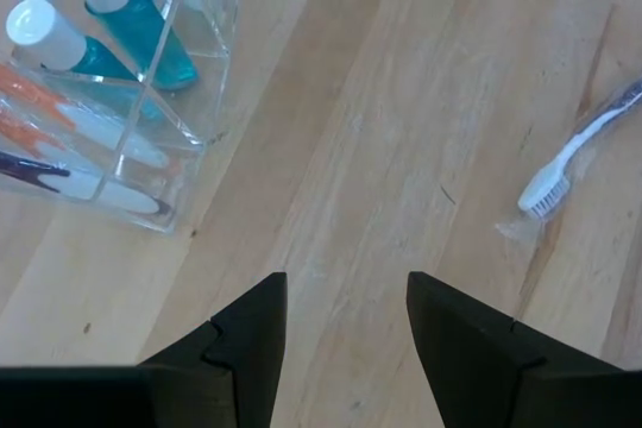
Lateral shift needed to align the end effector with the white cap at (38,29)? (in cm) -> Left by 12.4 cm
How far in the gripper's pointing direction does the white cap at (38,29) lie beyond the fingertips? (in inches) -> ~3.2 in
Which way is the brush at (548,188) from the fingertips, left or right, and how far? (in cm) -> Right by 12.1 cm
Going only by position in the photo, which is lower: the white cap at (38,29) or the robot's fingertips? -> The robot's fingertips
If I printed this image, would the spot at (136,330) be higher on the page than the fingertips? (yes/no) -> No
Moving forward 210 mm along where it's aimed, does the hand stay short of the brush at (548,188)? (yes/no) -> No
